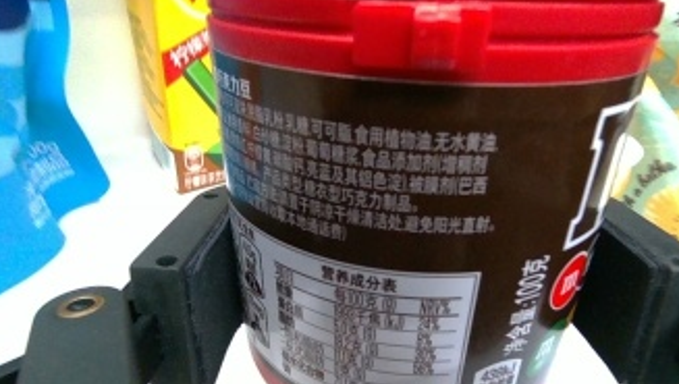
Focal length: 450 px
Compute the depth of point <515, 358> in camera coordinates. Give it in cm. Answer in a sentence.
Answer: The depth is 6.6 centimeters.
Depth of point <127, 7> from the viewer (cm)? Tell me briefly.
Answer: Depth: 19.2 centimeters.
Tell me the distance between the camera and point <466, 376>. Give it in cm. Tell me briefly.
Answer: Somewhere near 6.5 centimeters.
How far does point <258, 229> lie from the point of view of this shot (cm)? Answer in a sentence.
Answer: That's 6.6 centimeters.
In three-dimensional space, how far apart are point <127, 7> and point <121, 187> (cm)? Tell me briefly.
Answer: approx 7.7 centimeters
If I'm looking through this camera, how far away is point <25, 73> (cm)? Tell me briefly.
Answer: Looks like 15.2 centimeters.
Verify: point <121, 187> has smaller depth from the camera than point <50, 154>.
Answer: No
